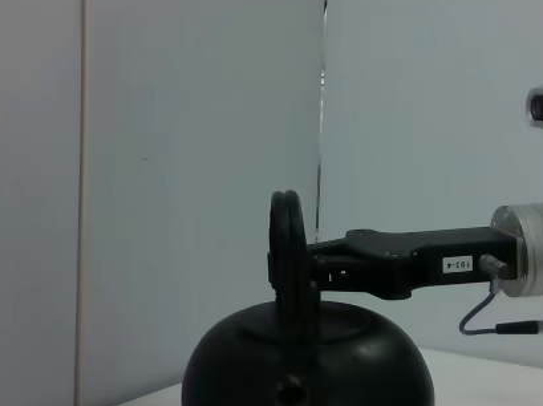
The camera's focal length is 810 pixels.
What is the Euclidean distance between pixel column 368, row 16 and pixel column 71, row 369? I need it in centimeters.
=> I get 53.1 centimeters.
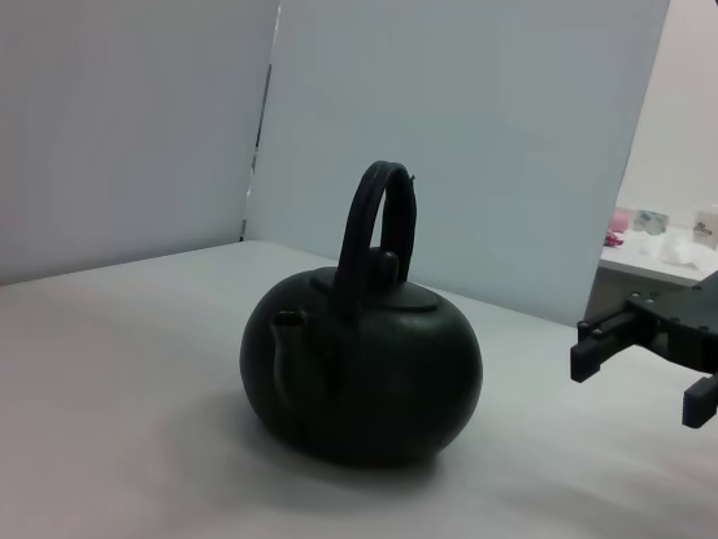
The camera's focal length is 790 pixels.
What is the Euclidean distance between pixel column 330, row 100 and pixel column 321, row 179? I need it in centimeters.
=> I get 8.8 centimeters.
